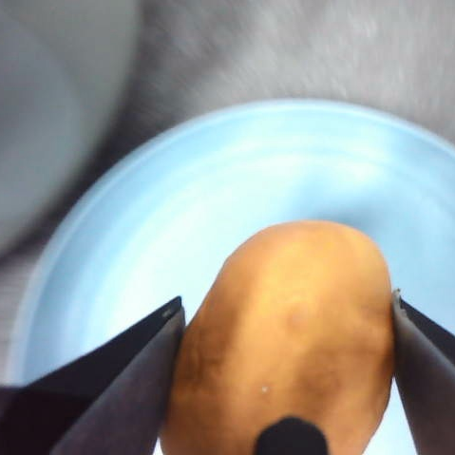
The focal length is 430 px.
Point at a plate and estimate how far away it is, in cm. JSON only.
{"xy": [147, 238], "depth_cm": 18.1}
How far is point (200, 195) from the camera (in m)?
0.184
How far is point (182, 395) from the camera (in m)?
0.102
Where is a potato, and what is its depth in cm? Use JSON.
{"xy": [289, 336], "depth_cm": 9.6}
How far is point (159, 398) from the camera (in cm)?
10.9
